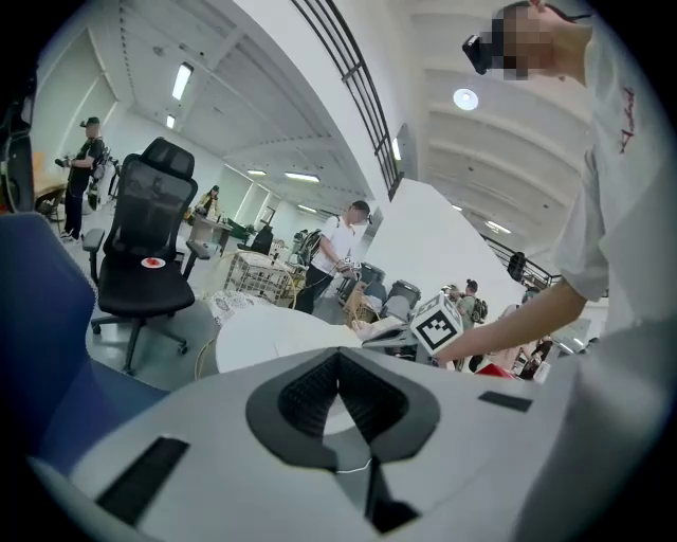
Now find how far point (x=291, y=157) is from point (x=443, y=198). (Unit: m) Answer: 3.94 m
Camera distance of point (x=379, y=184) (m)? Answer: 3.03 m
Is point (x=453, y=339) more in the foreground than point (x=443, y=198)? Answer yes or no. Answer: yes
